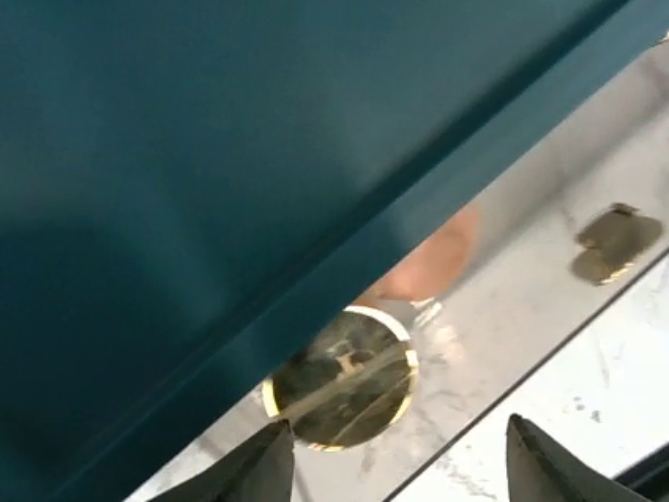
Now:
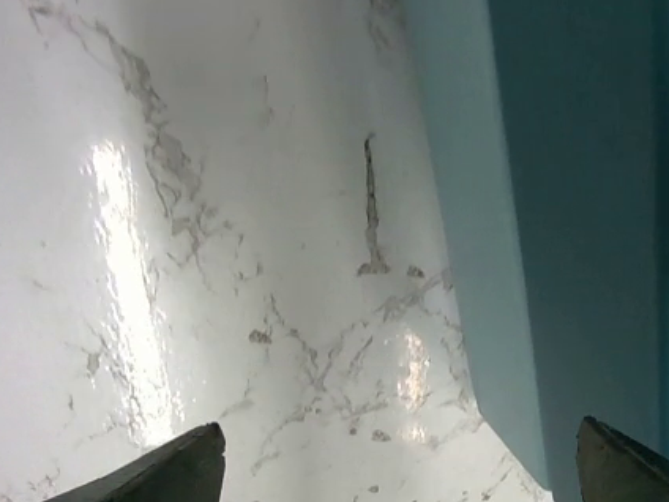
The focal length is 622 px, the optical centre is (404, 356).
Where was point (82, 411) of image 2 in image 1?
out of view
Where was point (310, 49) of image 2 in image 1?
out of view
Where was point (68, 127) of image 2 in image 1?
out of view
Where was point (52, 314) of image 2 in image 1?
out of view
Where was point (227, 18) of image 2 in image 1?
out of view
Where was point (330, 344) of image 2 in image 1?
out of view
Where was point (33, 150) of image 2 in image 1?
out of view
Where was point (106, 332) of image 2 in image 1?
out of view
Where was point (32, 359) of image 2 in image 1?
out of view
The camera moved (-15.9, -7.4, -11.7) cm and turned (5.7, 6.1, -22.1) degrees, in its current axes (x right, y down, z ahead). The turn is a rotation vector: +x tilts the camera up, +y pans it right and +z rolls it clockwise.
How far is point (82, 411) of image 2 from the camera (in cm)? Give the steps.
Same point in image 1: out of view, so can't triangulate
Depth: about 27.7 cm
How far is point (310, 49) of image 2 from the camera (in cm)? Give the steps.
Same point in image 1: out of view, so can't triangulate
Depth: about 24.6 cm
